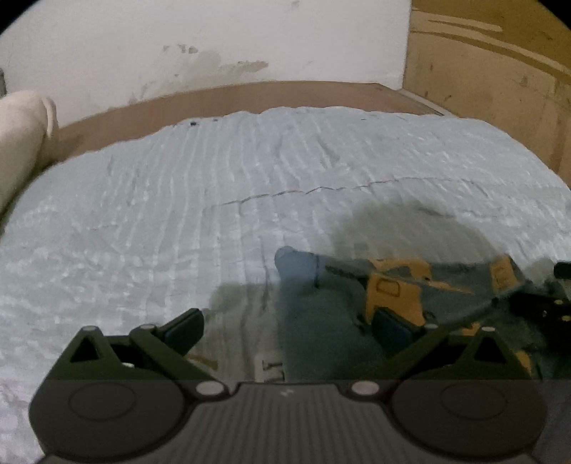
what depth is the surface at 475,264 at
17.4 cm
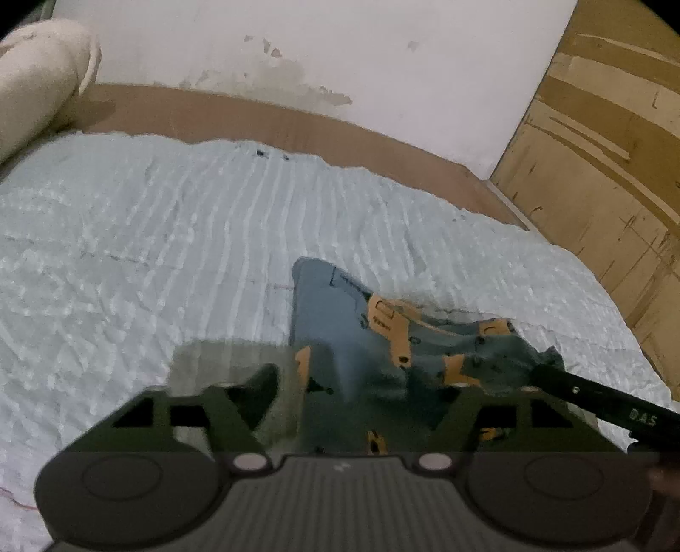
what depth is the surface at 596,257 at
75.1 cm
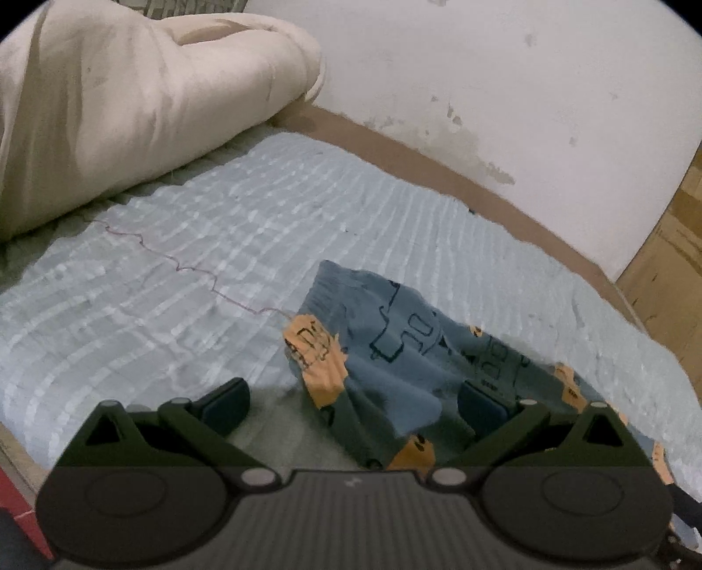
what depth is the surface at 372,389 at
15.5 cm
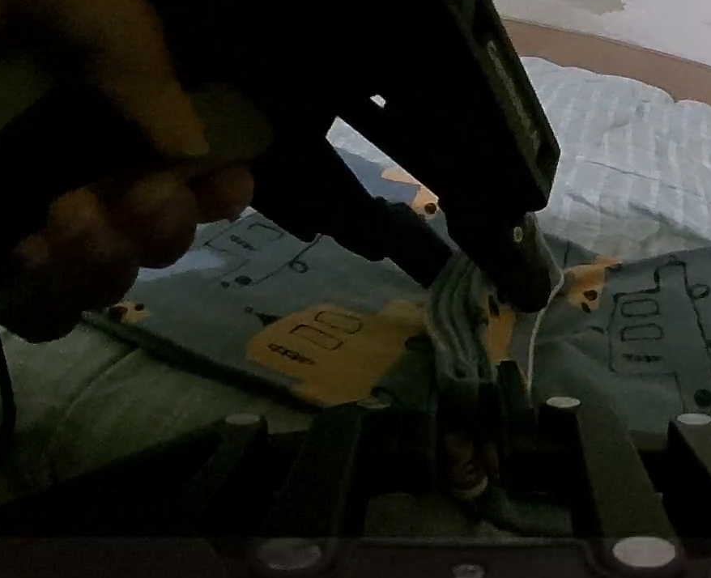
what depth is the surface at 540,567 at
5.5 cm
